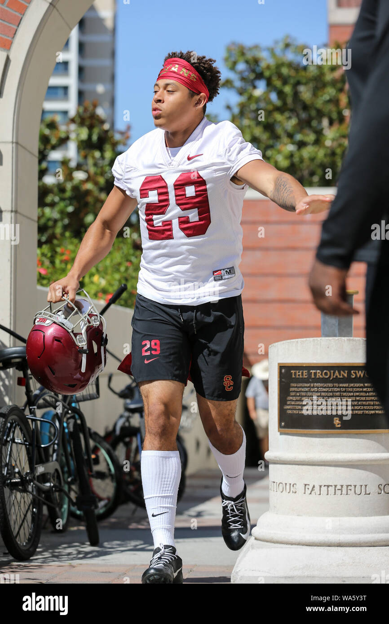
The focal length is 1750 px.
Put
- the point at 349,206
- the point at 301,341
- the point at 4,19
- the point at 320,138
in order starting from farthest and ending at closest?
the point at 320,138
the point at 4,19
the point at 301,341
the point at 349,206

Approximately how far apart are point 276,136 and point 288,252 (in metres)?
21.7

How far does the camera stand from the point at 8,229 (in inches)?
448

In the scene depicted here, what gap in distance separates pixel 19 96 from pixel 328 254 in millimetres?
7890

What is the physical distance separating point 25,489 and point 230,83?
1947 inches

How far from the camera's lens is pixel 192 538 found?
40.0ft

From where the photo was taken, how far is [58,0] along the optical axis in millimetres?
11625

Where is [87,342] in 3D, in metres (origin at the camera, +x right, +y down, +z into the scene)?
(-0.52, 0.15, 8.58)

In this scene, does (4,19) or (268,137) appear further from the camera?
(268,137)

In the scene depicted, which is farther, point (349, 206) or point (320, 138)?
point (320, 138)

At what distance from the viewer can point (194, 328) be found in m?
7.96

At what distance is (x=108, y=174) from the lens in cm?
3756

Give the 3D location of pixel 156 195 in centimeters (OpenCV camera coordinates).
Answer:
(-17, -52, 791)

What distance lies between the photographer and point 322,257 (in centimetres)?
388

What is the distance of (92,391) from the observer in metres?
12.9

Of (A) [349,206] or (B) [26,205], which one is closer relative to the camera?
(A) [349,206]

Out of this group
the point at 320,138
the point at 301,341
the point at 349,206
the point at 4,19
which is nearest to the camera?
the point at 349,206

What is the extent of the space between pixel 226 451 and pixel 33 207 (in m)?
3.96

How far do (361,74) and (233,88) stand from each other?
181 feet

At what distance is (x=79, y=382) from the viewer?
8.62m

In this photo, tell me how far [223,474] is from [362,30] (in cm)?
494

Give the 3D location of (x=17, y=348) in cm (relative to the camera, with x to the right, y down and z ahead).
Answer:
(-105, 22, 1037)

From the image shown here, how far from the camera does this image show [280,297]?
120 ft
